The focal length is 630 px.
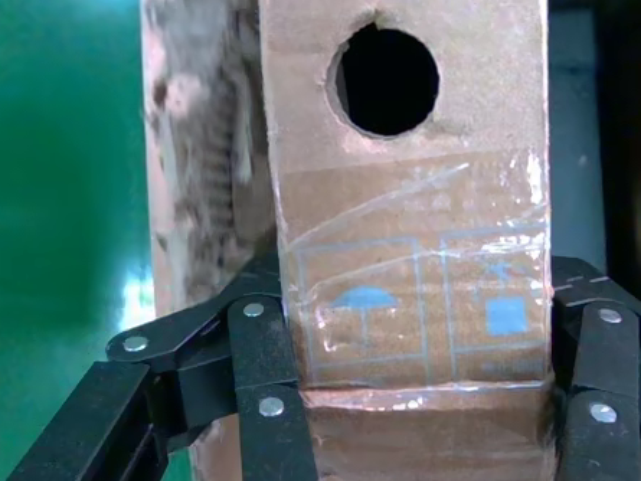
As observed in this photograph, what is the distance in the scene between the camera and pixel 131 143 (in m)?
0.404

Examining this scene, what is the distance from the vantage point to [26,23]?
1.311 ft

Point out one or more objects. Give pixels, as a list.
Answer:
- box (408, 203)

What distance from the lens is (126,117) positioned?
401mm

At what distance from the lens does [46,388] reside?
0.436m
